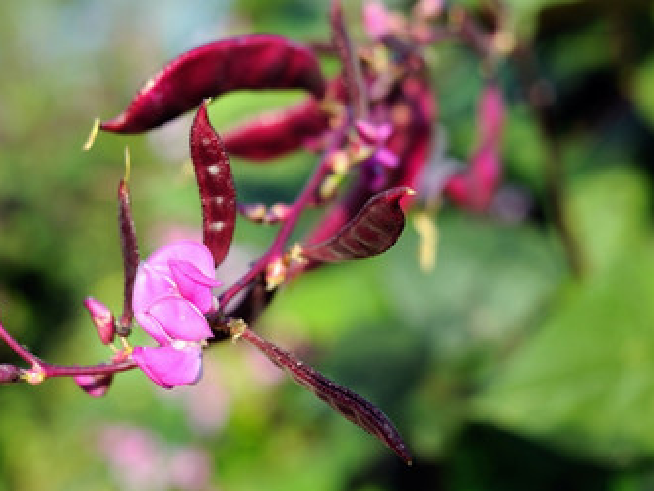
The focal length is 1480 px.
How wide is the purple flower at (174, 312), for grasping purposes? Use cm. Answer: It measures about 2.0 cm.
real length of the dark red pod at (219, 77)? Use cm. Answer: 6.7 cm or so.
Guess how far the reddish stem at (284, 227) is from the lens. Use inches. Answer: 16.5 in.
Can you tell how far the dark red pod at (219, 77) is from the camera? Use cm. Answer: Looks like 45.0 cm.
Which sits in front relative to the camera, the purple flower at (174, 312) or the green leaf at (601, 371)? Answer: The purple flower is nearer.
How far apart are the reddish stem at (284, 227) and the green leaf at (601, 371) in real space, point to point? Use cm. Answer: I'd say 21.1 cm.
